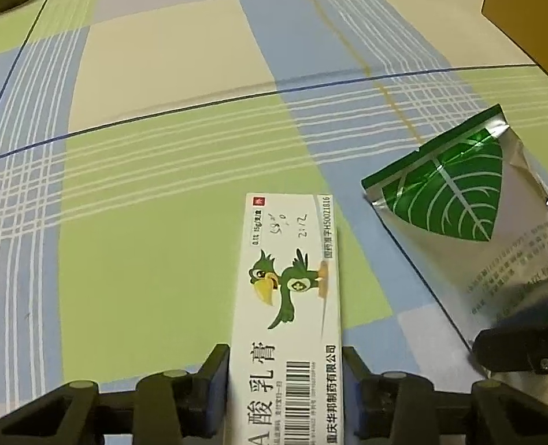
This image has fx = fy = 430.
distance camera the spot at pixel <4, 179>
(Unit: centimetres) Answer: 24 cm.
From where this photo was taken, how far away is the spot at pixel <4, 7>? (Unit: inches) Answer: 16 in.
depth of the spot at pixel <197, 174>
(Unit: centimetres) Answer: 24 cm.
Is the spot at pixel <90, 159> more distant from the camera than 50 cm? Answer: No.
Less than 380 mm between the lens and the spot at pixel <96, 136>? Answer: Yes.
